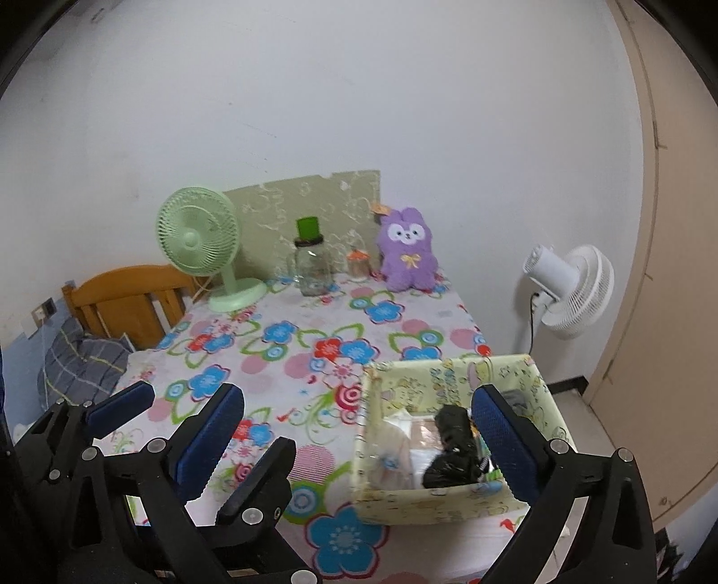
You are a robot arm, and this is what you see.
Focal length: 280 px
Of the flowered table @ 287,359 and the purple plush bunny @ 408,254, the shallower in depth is the flowered table.
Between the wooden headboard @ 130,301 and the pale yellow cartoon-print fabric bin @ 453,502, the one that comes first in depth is the pale yellow cartoon-print fabric bin.
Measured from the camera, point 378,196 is 687 mm away.
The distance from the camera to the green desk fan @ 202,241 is 511 mm.
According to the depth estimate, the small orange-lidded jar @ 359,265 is 691 mm from the camera.
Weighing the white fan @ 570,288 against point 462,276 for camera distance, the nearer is the white fan @ 570,288.
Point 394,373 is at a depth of 292 mm.
